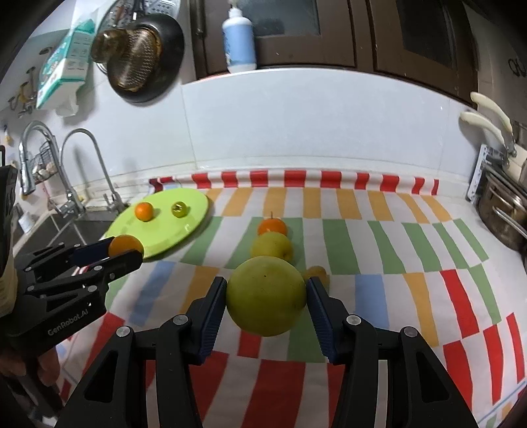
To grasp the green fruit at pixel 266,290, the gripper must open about 0.04m.
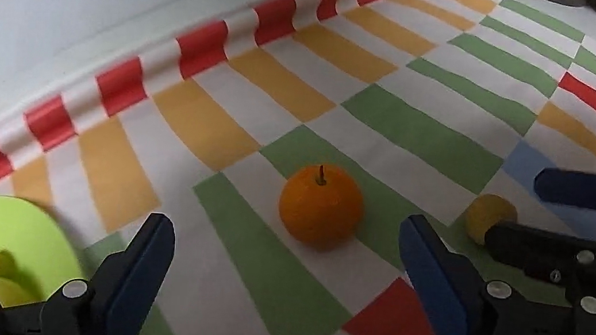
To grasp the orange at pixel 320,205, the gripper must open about 0.04m.
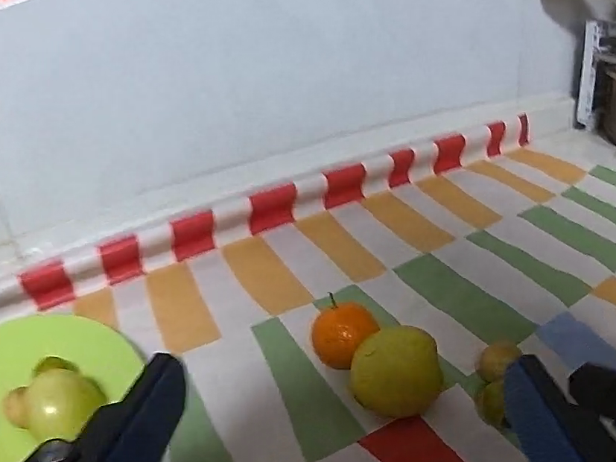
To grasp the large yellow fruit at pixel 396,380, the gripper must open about 0.04m.
